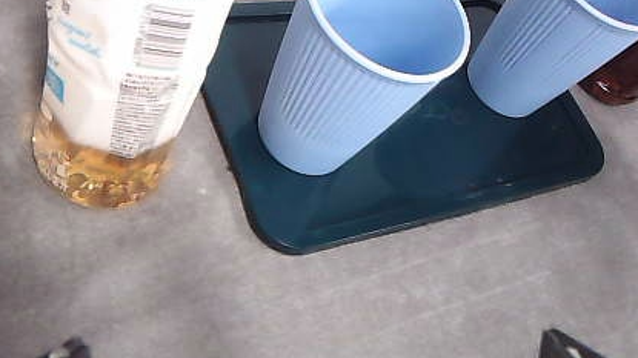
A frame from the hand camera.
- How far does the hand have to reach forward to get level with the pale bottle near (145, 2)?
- It's 4.8 in.
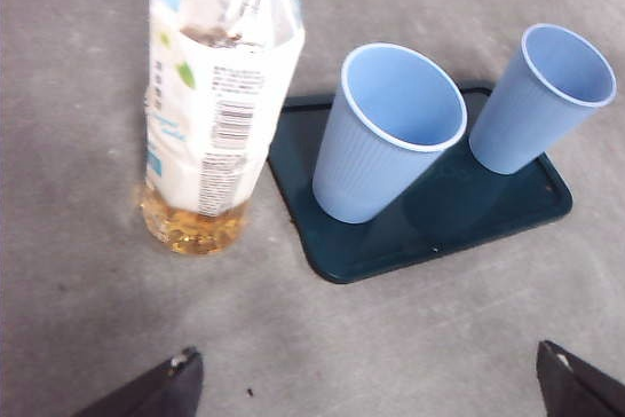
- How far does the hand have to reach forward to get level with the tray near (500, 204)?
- It's 12.8 in.
